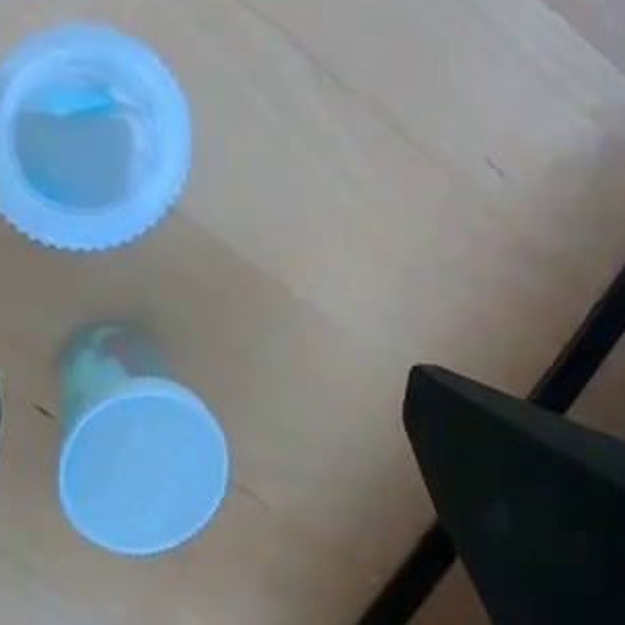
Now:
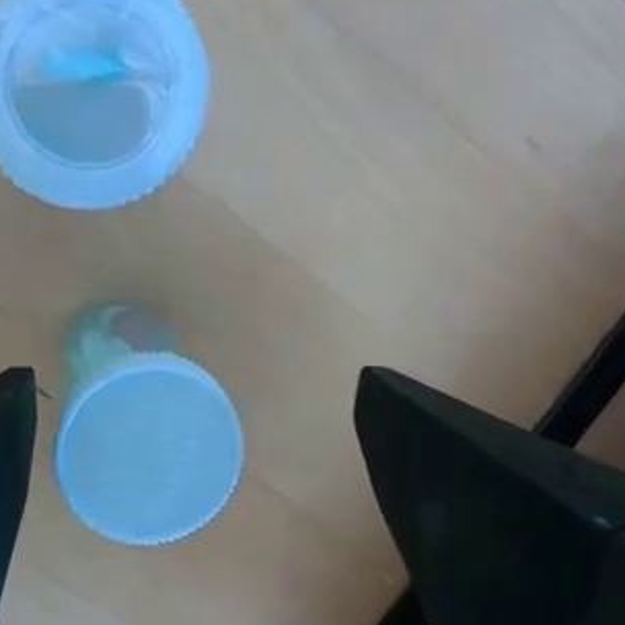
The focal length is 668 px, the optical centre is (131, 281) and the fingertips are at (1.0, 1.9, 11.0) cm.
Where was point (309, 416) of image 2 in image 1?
[293, 428]
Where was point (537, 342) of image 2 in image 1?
[502, 353]
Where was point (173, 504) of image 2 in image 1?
[165, 516]
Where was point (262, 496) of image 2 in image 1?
[247, 506]
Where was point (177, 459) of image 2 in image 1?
[168, 475]
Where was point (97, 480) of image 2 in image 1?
[97, 496]
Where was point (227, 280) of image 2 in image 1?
[212, 302]
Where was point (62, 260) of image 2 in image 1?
[58, 287]
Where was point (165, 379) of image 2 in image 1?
[157, 404]
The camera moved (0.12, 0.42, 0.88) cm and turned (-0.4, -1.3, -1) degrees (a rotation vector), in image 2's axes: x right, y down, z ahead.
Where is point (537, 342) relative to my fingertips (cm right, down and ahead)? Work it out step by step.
Match in image 1: (502, 353)
Lens distortion: small, but there's too little parallax to triangulate reliably
Estimated depth ≈ 16.3 cm
Right of the camera = (x - centre x) * depth / focal length = (537 - 131) * 16.3 / 668 = 9.9 cm
Down from the camera = (y - centre y) * depth / focal length = (342 - 281) * 16.3 / 668 = 1.5 cm
From the fingertips = (right, down, depth) - fingertips = (9.9, 1.5, 16.3) - (1.0, 1.9, 11.0) = (8.9, -0.4, 5.3) cm
Between the fingers? no
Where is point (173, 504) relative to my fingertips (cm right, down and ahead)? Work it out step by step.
Match in image 1: (165, 516)
Lens distortion: small
Without the rotation = (165, 516) rotated by (0.4, 1.3, 1) degrees = (176, 512)
Shift in y = 512 - 504 = 8 px, too small to triangulate
Estimated depth ≈ 9.3 cm
Right of the camera = (x - centre x) * depth / focal length = (173 - 131) * 9.3 / 668 = 0.6 cm
Down from the camera = (y - centre y) * depth / focal length = (504 - 281) * 9.3 / 668 = 3.1 cm
From the fingertips = (right, down, depth) - fingertips = (0.6, 3.1, 9.3) - (1.0, 1.9, 11.0) = (-0.4, 1.2, -1.7) cm
Between the fingers? yes
